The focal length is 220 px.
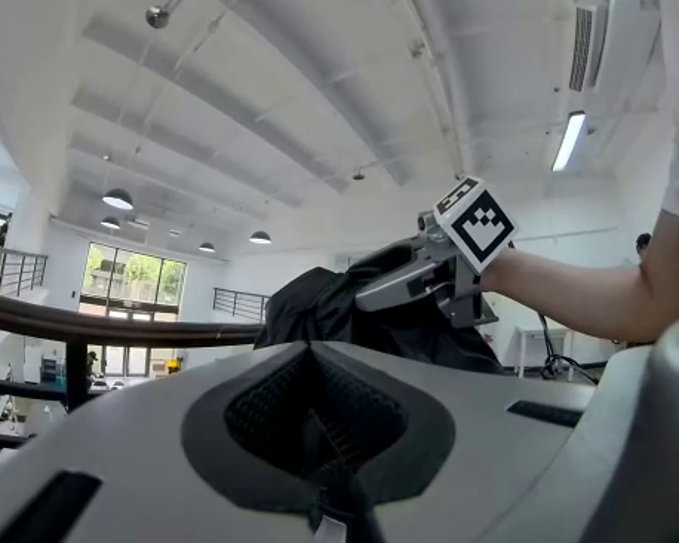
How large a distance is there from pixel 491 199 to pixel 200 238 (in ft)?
25.30

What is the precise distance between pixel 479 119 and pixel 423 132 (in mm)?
842

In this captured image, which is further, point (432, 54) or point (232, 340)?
point (432, 54)

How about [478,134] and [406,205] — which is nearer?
[478,134]

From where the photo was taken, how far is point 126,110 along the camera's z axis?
2.04 metres

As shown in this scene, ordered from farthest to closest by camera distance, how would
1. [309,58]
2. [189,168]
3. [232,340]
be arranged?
[189,168] → [309,58] → [232,340]

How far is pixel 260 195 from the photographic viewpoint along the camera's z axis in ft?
16.56

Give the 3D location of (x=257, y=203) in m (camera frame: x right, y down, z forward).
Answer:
(-2.214, -1.807, 5.573)

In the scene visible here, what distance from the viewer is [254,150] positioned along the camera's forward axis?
3.56 m

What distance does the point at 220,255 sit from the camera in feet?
22.45

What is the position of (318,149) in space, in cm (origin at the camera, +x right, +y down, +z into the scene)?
(-34.4, -219.8, 363.2)

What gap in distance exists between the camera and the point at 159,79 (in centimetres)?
168.0

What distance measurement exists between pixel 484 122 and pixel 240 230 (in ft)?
22.36

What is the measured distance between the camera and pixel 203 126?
9.163 feet

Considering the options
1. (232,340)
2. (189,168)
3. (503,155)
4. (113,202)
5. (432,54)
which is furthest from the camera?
(189,168)

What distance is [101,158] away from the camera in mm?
2671

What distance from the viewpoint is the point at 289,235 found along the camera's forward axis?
5.83 m

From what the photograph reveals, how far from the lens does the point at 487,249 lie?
0.668 ft

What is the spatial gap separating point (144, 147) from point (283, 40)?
11.570ft

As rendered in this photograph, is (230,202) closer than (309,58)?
No

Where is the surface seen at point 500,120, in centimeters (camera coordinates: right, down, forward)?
(228.5, -191.4, 235.1)

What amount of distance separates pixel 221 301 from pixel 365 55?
24.670ft

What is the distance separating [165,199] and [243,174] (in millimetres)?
2734
